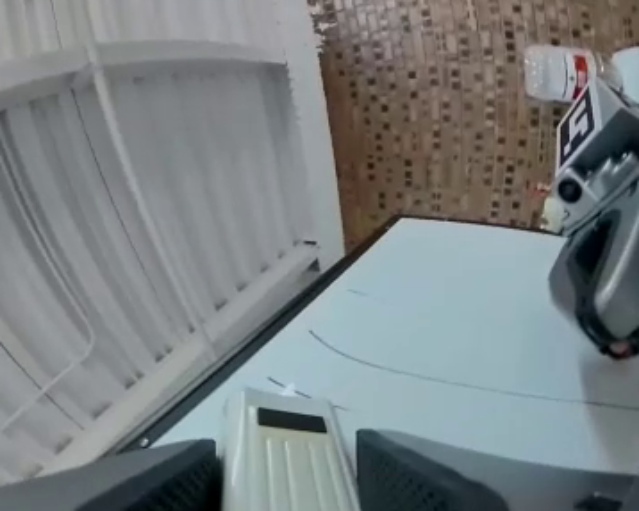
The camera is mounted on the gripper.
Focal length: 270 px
Estimate the distance from the camera to pixel (x=352, y=215). -> ~2.26 m
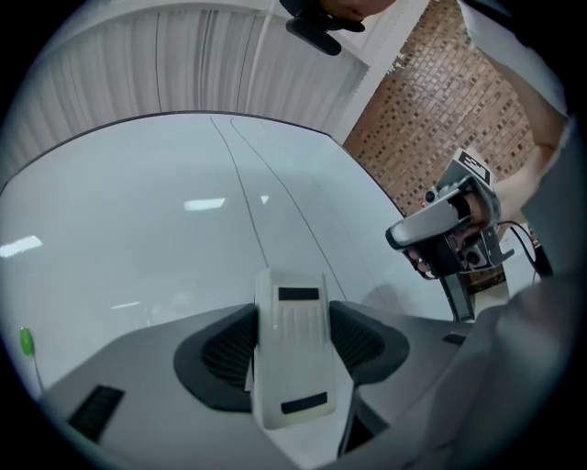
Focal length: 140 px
Estimate the distance from the camera to pixel (x=320, y=135). -> ~0.50 m
